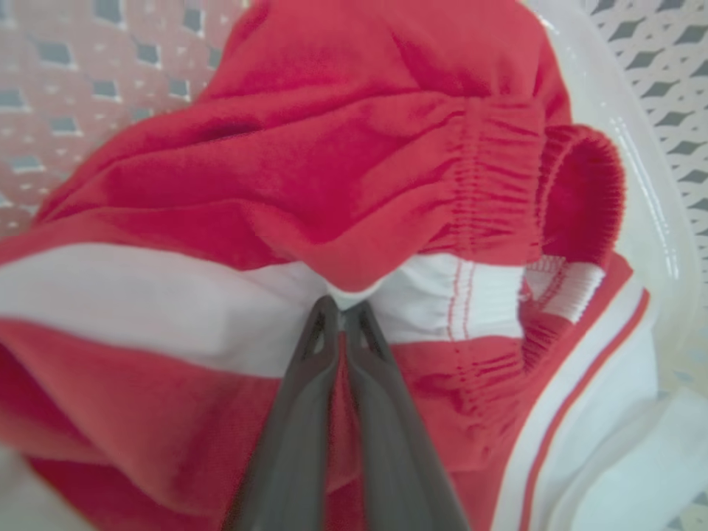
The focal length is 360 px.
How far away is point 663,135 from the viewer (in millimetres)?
117

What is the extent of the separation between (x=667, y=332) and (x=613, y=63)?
0.345 feet

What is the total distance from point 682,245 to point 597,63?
76mm

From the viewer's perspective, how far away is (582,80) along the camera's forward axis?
12.3 cm

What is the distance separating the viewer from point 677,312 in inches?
5.50

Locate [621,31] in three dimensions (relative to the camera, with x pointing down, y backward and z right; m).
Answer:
(-0.071, -0.104, 0.081)

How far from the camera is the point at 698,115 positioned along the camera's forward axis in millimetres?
105

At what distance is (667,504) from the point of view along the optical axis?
113mm

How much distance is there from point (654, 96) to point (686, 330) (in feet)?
0.294

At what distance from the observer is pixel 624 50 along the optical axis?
10.8 cm

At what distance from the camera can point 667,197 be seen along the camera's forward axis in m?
0.128

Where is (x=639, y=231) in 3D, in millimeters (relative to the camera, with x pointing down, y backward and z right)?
(-13, -142, 114)

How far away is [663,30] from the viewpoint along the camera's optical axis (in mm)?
96

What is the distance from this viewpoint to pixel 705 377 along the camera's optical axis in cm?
12.7

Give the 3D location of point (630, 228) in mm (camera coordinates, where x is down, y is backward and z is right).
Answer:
(-15, -144, 112)

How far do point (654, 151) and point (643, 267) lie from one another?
0.049 meters

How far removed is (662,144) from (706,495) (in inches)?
4.54
